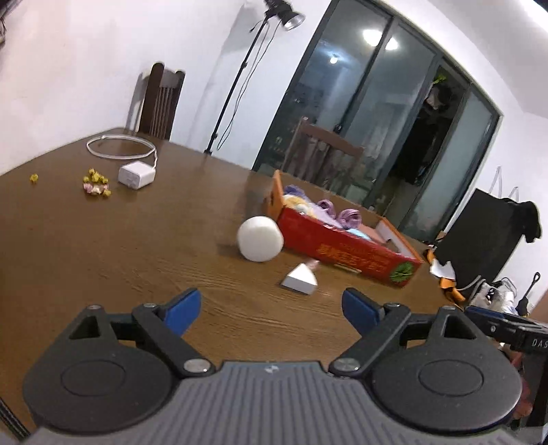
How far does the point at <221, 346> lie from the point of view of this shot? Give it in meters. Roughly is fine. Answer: The camera is 0.22 meters from the point at <221, 346>.
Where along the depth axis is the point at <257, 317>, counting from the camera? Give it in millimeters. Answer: Looks like 271 millimeters.
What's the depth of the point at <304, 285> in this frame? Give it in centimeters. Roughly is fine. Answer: The point at <304, 285> sits about 34 centimeters away.
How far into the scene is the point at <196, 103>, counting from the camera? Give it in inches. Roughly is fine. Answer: It's about 66 inches away.
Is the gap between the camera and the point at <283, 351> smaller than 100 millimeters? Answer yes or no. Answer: No.
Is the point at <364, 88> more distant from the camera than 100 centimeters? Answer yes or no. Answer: Yes.
